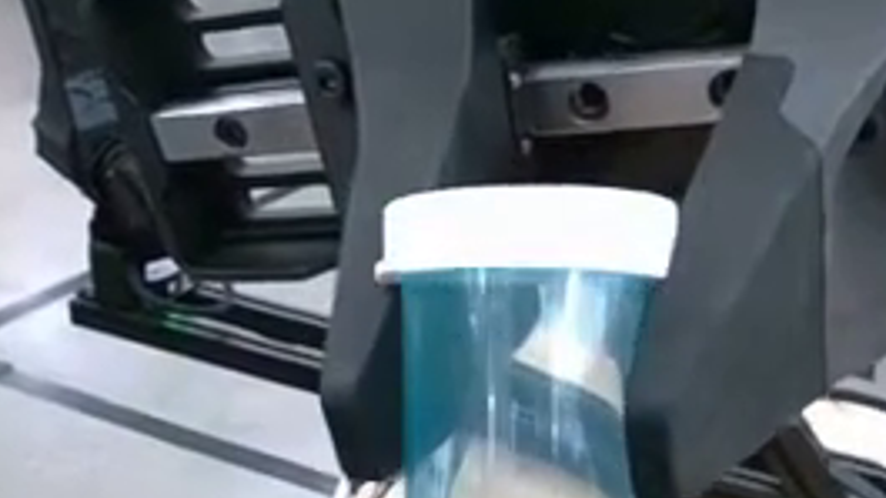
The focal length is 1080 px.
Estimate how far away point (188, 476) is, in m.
2.100
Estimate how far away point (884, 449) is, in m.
0.668
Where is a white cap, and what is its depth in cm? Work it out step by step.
Position in the image: (596, 228)
Edges: (385, 233), (676, 229)
Size in the image = sqrt((676 - 385)**2 + (233 - 229)**2) = 291 px
True size ~ 2.5 cm
Distance = focal length * true size / size in the image = 1080 * 2.5 / 291 = 9.3 cm
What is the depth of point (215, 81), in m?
0.189
